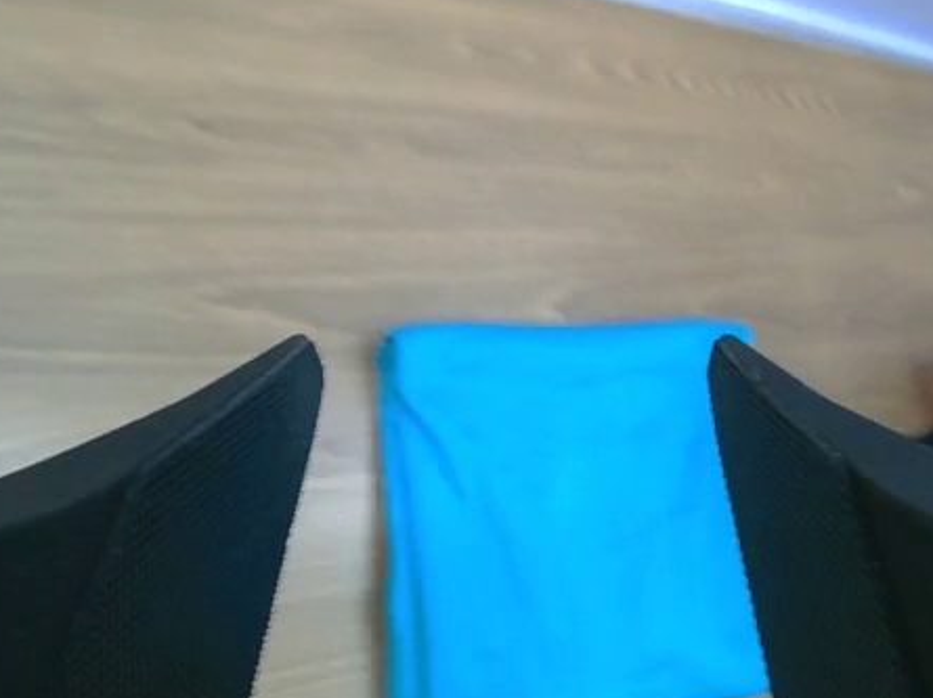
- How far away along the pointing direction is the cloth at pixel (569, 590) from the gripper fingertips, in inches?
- 2.1 in
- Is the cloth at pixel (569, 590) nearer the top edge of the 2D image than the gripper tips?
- No
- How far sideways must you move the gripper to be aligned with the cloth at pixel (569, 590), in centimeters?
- Right by 1.9 cm
